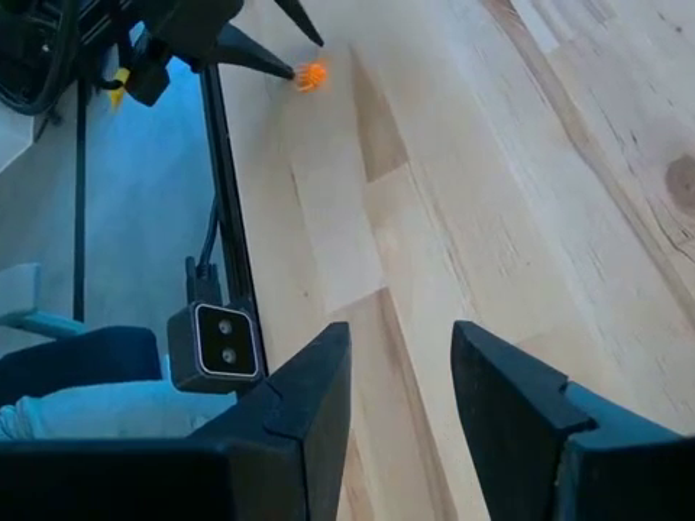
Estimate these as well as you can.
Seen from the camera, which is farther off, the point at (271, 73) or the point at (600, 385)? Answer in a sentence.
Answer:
When the point at (271, 73) and the point at (600, 385) are compared by camera distance, the farther is the point at (271, 73).
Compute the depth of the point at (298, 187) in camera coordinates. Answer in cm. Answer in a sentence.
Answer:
From the viewpoint of this photo, the point at (298, 187) is 33.2 centimeters away.
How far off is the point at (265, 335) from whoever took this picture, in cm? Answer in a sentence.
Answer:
Relative to the camera, the point at (265, 335) sits at a depth of 31.0 centimeters.
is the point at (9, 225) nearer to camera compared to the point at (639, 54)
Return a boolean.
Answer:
False
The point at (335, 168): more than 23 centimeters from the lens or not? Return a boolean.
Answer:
True
